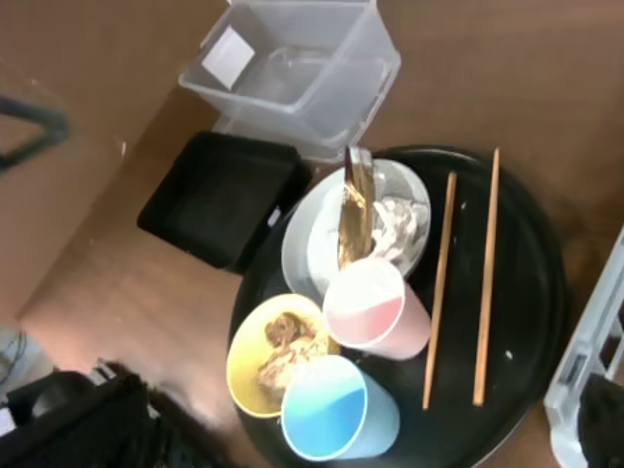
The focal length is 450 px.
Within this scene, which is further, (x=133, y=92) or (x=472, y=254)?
(x=133, y=92)

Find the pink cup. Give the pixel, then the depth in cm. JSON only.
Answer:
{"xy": [372, 305], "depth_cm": 39.2}

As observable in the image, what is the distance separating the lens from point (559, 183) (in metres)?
0.413

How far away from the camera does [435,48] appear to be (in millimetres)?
610

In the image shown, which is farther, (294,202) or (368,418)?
(294,202)

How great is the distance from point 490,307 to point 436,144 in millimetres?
220

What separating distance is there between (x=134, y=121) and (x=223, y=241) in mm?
475

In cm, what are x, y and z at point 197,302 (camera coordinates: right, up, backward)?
(-15.4, -9.4, -63.6)

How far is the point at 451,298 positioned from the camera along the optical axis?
16.45 inches

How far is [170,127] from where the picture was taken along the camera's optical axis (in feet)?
3.111

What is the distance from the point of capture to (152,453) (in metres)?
0.492

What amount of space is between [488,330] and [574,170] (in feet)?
0.590

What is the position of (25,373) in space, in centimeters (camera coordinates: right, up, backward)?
(-46.9, -23.1, -79.5)

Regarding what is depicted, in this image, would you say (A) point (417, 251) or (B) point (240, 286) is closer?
(A) point (417, 251)

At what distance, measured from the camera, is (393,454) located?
38.1 centimetres

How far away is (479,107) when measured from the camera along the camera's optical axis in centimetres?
51.4

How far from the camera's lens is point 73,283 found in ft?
2.813

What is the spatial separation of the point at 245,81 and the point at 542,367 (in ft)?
2.205
